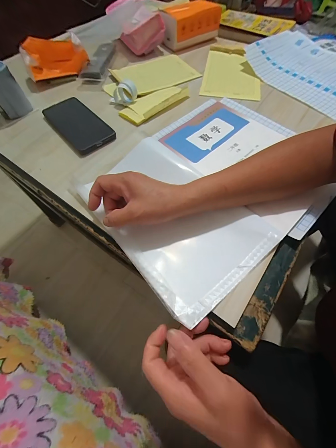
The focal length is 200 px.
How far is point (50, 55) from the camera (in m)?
0.422
